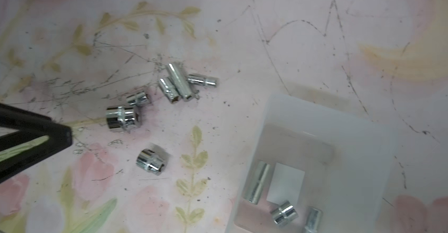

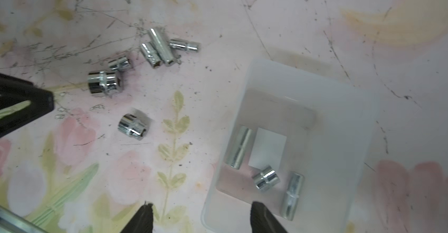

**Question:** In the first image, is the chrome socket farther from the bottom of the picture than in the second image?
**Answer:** No

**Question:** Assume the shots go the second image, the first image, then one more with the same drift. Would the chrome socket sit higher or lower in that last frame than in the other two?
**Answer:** Lower

